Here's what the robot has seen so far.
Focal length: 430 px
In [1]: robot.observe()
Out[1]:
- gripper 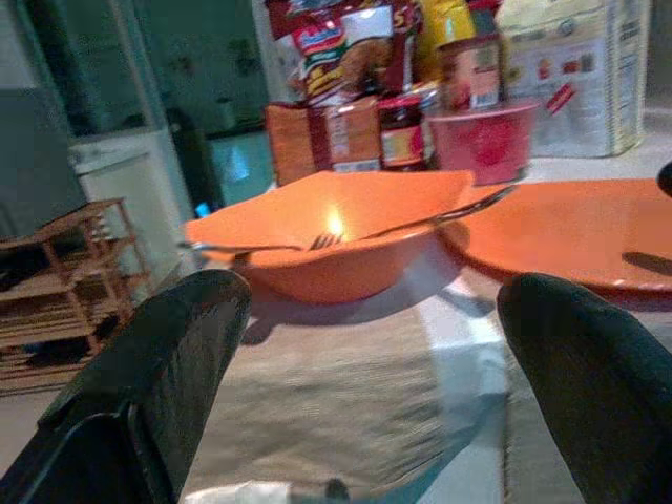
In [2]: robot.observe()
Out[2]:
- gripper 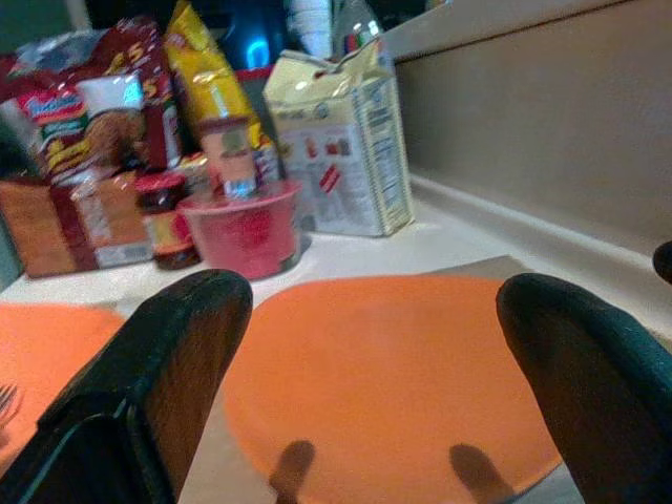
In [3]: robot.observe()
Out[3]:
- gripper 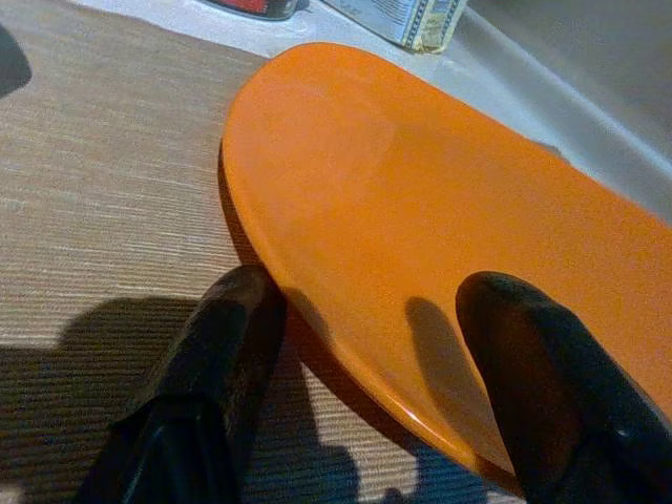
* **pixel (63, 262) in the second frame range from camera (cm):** 51.6
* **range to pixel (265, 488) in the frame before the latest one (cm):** 19.3
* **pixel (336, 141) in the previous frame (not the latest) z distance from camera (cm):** 46.9
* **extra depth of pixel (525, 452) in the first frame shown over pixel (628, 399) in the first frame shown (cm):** 19.6
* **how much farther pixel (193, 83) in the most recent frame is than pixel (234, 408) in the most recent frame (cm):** 10.8
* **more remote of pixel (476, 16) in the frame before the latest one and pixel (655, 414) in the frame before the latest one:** pixel (476, 16) in the frame before the latest one
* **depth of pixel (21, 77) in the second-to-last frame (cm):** 46.7
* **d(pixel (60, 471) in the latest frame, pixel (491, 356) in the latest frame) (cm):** 8.2
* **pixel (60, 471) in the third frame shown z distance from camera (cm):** 7.1
